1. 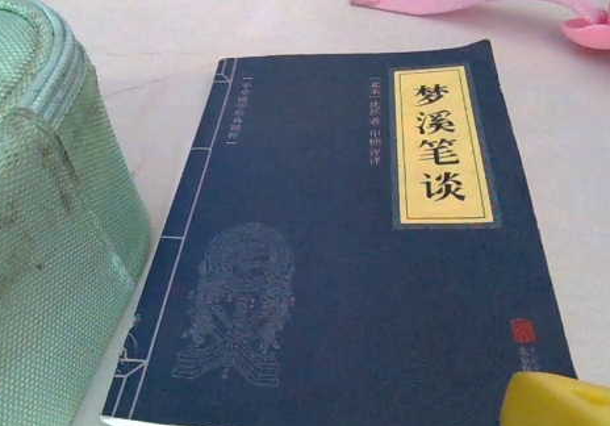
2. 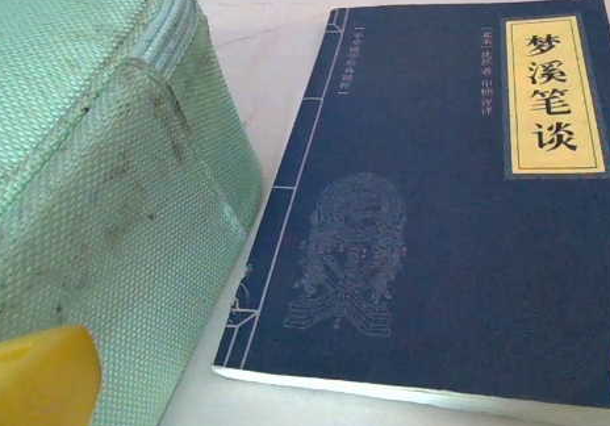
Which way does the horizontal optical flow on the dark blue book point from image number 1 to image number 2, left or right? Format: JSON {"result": "right"}
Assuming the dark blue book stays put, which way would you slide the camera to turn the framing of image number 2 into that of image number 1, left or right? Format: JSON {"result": "right"}
